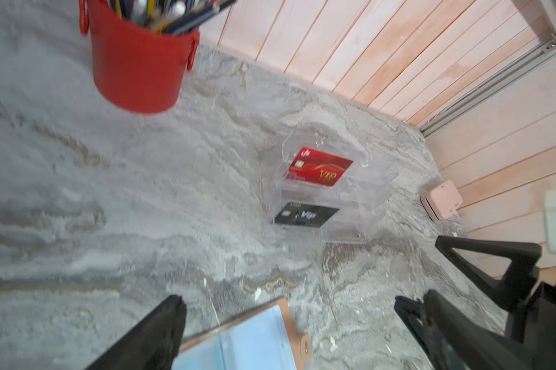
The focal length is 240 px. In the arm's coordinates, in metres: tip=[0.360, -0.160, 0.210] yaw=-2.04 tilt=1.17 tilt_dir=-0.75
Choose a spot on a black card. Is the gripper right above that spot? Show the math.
Black card: at (299, 215)
Going straight down, the gripper lands at: (189, 328)
Gap right in the picture ≈ 0.104 m
Gap up in the picture ≈ 0.122 m
Picture right, in the arm's axes = (cos(yaw), sin(yaw)) = (cos(-2.04), sin(-2.04)) = (-0.452, -0.892)
Picture up, in the arm's axes = (-sin(yaw), cos(yaw)) = (0.892, -0.452)
Move = gap right × picture right + gap up × picture up = 0.104 × (-0.452, -0.892) + 0.122 × (0.892, -0.452) = (0.062, -0.148) m
Goal = tip + move = (0.360, -0.160) + (0.062, -0.148) = (0.422, -0.308) m
Distance to move = √(0.062² + (-0.148)²) = 0.160 m
Lined up (within 0.02 m)? 0.160 ≥ 0.02, so no
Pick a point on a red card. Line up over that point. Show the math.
Red card: at (316, 167)
Going straight down, the gripper lands at: (189, 328)
Gap right in the picture ≈ 0.100 m
Gap up in the picture ≈ 0.167 m
Picture right, in the arm's axes = (cos(yaw), sin(yaw)) = (cos(-2.04), sin(-2.04)) = (-0.452, -0.892)
Picture up, in the arm's axes = (-sin(yaw), cos(yaw)) = (0.892, -0.452)
Move = gap right × picture right + gap up × picture up = 0.100 × (-0.452, -0.892) + 0.167 × (0.892, -0.452) = (0.104, -0.165) m
Goal = tip + move = (0.360, -0.160) + (0.104, -0.165) = (0.464, -0.325) m
Distance to move = √(0.104² + (-0.165)²) = 0.195 m
Lined up before the move (within 0.02 m)? 0.195 ≥ 0.02, so no
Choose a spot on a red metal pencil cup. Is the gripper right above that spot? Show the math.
Red metal pencil cup: at (141, 60)
Going straight down, the gripper lands at: (189, 328)
Gap right in the picture ≈ -0.114 m
Gap up in the picture ≈ 0.202 m
Picture right, in the arm's axes = (cos(yaw), sin(yaw)) = (cos(-2.04), sin(-2.04)) = (-0.452, -0.892)
Picture up, in the arm's axes = (-sin(yaw), cos(yaw)) = (0.892, -0.452)
Move = gap right × picture right + gap up × picture up = -0.114 × (-0.452, -0.892) + 0.202 × (0.892, -0.452) = (0.232, 0.010) m
Goal = tip + move = (0.360, -0.160) + (0.232, 0.010) = (0.592, -0.150) m
Distance to move = √(0.232² + 0.010²) = 0.232 m
Lined up (within 0.02 m)? 0.232 ≥ 0.02, so no
